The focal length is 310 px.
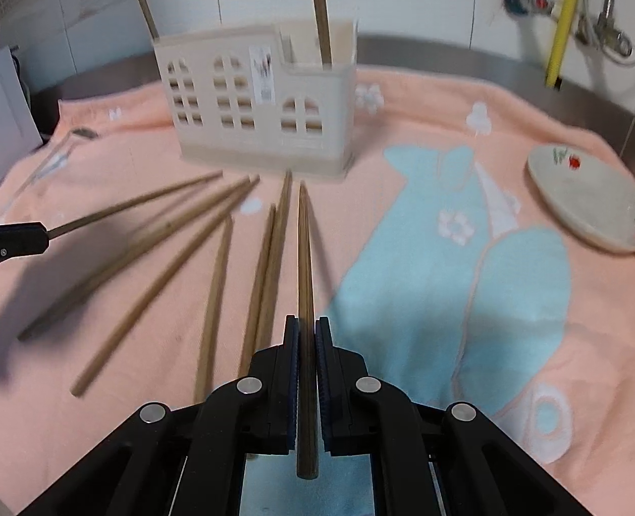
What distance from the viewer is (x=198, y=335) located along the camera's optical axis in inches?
6.96

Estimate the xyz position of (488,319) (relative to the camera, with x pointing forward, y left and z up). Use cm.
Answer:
(17.9, -11.2, -4.1)

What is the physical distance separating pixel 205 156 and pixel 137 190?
3.26 inches

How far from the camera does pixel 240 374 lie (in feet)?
0.525

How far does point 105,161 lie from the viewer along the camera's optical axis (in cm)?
33.0

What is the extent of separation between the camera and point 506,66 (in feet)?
0.918

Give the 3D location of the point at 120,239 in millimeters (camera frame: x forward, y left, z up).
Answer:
(233, 172, 16)

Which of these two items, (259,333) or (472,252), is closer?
(259,333)

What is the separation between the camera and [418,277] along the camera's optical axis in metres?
0.205

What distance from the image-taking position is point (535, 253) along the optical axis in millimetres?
216

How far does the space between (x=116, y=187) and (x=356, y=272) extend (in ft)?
0.905

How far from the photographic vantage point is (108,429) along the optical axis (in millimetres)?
130

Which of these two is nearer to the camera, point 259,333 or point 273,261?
point 259,333

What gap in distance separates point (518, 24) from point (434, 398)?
1.396 feet

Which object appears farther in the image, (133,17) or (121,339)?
(133,17)

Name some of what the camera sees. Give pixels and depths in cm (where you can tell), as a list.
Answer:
- beige utensil holder (261, 106): 23.8 cm
- floral plate (591, 198)

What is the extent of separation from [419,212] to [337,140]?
0.093m

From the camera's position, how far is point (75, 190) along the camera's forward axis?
0.947 ft
